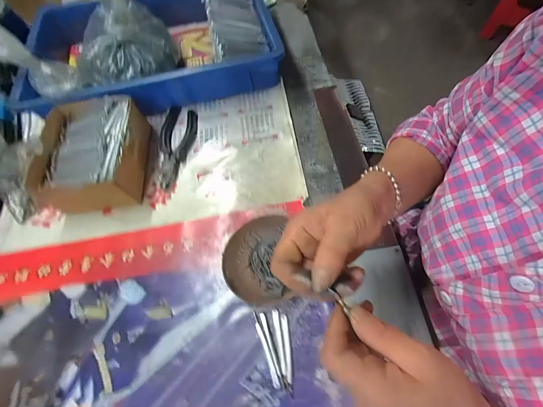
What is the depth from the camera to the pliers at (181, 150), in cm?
47.4
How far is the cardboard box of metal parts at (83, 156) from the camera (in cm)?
43.0
